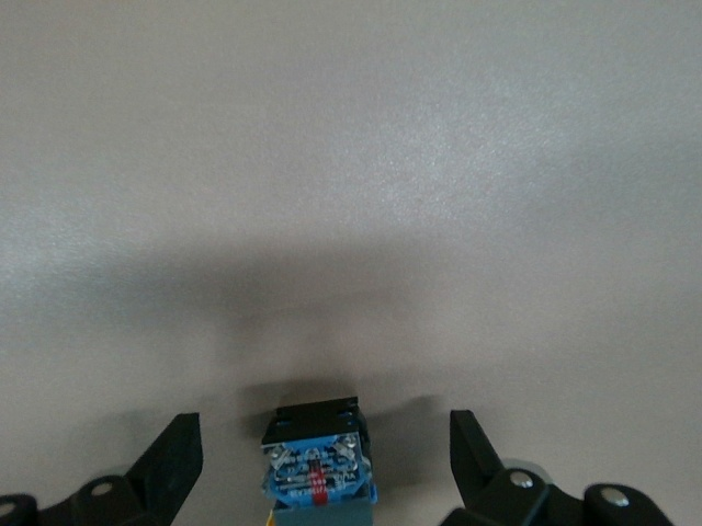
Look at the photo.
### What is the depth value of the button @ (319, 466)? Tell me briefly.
The range from the camera to the button @ (319, 466) is 13.8 cm.

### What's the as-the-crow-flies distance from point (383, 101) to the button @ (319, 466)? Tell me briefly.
Going straight from point (383, 101) to the button @ (319, 466) covers 12.7 cm.

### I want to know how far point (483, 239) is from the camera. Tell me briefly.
From the viewpoint of this photo, point (483, 239) is 15.7 cm away.

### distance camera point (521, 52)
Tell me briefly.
From the viewpoint of this photo, point (521, 52) is 15.0 cm away.

